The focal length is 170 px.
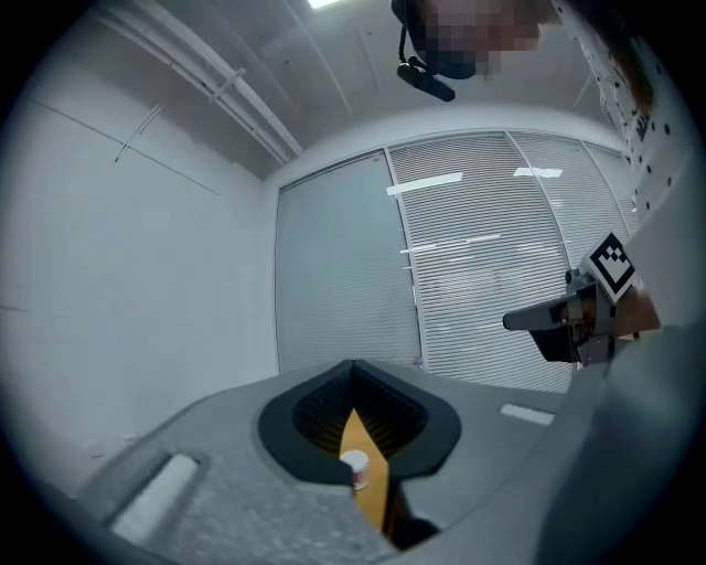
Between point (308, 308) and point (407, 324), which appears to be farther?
point (308, 308)

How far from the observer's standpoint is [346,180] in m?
1.263

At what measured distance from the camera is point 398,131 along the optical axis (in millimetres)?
1160

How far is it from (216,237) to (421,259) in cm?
152.7

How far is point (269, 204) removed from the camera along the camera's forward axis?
1.522 metres

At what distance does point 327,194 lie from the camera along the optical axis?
4.287 feet

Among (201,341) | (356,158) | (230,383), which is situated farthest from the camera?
(356,158)

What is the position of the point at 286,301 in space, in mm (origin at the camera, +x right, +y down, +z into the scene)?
(-523, 176, 1279)

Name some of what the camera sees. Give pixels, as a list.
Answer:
- container (356, 467)

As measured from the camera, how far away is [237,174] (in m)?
1.324

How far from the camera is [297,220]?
4.511 feet

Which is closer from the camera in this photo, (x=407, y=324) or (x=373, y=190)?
(x=407, y=324)

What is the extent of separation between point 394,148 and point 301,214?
0.977 meters

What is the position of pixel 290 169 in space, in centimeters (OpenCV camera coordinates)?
(-64.6, -118.1, 152.4)

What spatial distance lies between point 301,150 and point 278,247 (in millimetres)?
1118

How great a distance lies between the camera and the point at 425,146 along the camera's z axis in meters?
1.060

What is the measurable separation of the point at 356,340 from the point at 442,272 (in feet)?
2.242

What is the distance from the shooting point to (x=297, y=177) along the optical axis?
1432 mm
